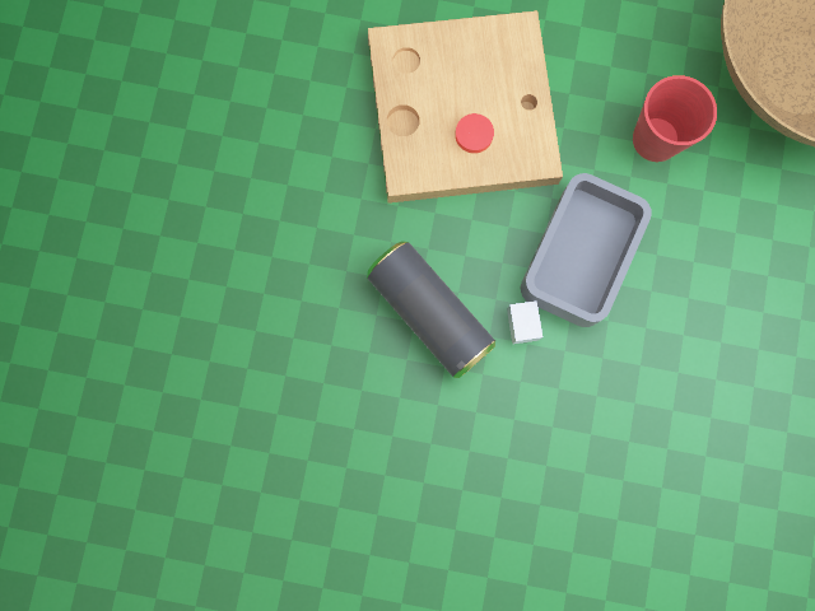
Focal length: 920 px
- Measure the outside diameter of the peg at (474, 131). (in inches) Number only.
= 1.5
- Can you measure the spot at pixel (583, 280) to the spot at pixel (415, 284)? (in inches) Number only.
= 6.8
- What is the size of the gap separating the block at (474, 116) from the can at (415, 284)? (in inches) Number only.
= 1.9
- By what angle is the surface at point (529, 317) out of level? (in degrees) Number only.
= 0
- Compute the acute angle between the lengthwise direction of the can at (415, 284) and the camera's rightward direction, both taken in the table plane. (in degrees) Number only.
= 49
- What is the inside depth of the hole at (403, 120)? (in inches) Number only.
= 0.5
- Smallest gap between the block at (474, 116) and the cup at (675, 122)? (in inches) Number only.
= 3.1
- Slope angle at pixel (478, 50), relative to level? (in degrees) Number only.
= 0
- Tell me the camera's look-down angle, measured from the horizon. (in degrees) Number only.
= 81
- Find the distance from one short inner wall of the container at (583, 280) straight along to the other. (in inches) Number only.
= 4.6
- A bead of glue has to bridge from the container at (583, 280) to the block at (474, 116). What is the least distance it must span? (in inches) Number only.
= 0.3
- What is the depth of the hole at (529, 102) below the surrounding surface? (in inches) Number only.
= 0.8
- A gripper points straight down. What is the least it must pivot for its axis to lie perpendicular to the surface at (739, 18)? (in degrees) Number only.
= 53
